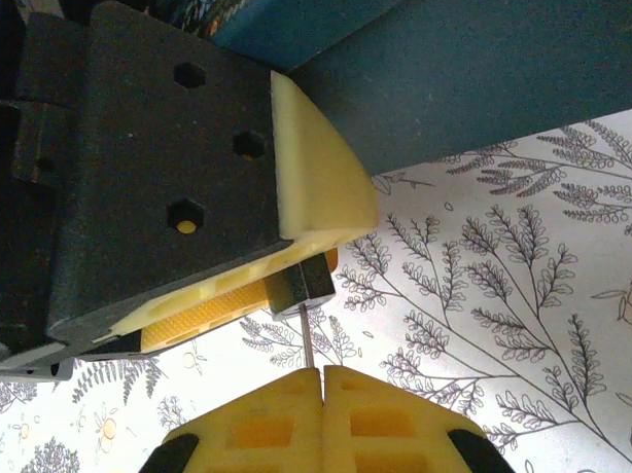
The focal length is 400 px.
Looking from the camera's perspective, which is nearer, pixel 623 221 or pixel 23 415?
pixel 623 221

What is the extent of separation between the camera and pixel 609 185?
0.135 meters

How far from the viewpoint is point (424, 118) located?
0.329ft

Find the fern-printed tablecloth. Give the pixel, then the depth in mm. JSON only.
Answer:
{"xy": [520, 327], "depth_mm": 139}

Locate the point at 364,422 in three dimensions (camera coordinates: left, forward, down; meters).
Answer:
(-0.009, 0.072, 0.033)

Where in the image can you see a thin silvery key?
(307, 339)

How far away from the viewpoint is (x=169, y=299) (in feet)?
0.228

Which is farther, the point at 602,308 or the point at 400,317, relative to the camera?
the point at 400,317

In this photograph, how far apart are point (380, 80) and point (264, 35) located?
0.029 m

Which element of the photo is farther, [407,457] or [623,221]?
[623,221]

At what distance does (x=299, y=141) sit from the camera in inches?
3.00

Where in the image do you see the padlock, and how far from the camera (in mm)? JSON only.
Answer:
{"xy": [303, 285], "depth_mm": 94}

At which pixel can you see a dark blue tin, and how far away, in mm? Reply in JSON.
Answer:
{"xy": [479, 80], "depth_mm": 85}

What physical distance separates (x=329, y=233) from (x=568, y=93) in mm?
60

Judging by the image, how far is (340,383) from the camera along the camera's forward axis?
0.266 ft

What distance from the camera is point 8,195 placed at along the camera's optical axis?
6.7cm

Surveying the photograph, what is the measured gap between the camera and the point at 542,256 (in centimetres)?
14.0

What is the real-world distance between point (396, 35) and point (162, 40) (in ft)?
0.145

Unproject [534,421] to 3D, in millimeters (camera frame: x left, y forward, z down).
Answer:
(-72, 131, 61)

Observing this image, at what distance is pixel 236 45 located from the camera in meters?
0.078

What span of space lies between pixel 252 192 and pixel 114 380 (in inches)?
8.12
